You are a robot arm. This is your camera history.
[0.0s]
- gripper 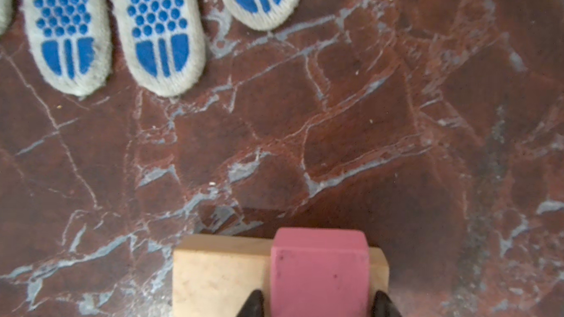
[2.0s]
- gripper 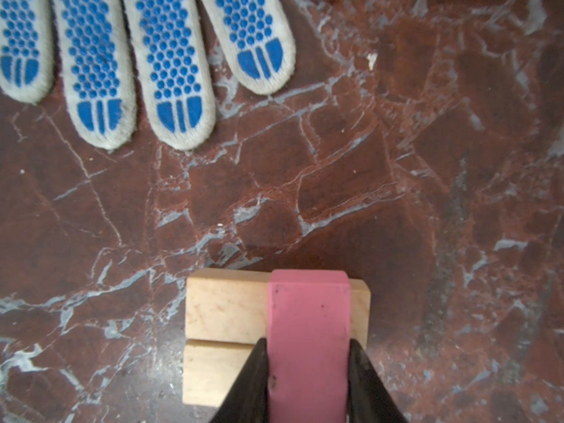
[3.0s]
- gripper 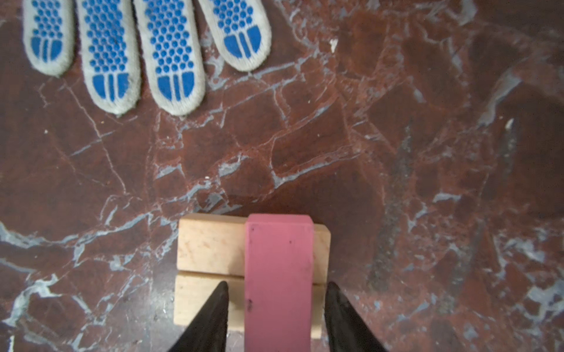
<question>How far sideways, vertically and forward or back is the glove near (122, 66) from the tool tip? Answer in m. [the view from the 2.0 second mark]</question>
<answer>Looks like 0.076 meters left, 0.094 meters up and 0.057 meters forward.</answer>
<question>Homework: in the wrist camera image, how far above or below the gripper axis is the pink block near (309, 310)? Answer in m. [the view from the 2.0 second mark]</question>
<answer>Shift 0.022 meters up to line up.</answer>
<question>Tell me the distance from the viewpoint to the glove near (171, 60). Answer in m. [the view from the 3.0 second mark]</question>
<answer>Roughly 0.104 meters.</answer>
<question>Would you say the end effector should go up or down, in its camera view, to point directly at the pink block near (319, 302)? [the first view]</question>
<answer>I'd say up.</answer>
